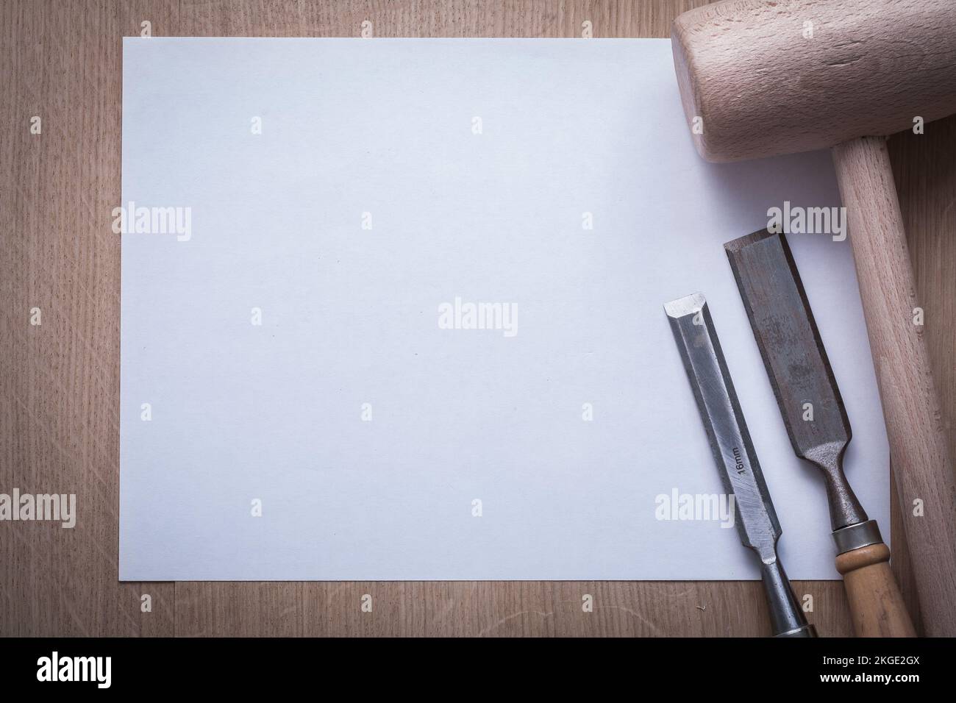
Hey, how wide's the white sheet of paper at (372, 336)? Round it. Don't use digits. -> Twenty-two centimetres
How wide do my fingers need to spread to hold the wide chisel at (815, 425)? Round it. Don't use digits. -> Two centimetres
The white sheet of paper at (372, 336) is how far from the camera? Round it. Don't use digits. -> Twenty-nine centimetres
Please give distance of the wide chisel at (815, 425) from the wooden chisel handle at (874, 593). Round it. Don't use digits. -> Six centimetres
